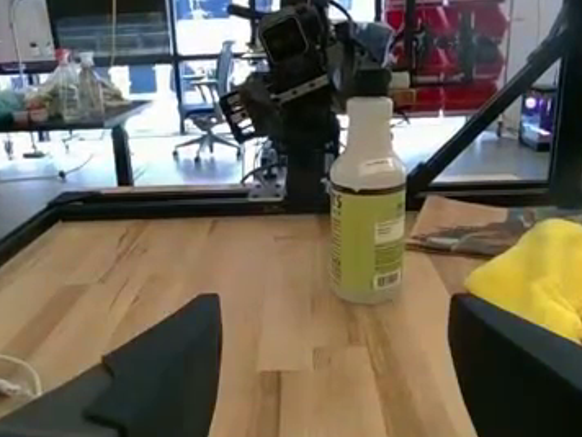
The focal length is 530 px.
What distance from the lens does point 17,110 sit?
7.192 ft

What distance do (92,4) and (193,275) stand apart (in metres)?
4.013

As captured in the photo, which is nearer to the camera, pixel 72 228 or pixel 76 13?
pixel 72 228

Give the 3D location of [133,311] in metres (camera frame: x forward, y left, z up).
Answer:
(0.507, 0.152, -0.090)

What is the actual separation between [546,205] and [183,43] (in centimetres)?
386.6

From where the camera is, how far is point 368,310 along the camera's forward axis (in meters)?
0.487

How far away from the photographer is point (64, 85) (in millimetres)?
2213

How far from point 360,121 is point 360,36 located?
9.5 centimetres

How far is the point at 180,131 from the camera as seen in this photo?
4261 mm

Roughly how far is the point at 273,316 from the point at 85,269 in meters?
0.254

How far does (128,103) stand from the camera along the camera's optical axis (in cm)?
245.4

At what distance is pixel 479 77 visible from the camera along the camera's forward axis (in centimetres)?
402.7

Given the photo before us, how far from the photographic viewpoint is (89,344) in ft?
1.491

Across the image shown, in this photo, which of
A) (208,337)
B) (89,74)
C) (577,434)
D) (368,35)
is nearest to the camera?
(577,434)

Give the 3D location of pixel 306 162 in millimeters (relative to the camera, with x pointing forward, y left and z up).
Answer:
(734, -21, 76)

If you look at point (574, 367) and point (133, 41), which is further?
point (133, 41)

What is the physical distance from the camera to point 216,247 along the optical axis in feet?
2.115

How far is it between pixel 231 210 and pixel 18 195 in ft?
13.123

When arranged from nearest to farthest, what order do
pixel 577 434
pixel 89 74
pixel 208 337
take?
pixel 577 434
pixel 208 337
pixel 89 74

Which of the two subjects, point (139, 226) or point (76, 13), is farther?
point (76, 13)

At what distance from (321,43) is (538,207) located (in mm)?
383

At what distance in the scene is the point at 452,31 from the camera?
3959 mm

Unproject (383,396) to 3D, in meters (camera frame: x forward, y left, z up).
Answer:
(0.372, -0.065, -0.126)
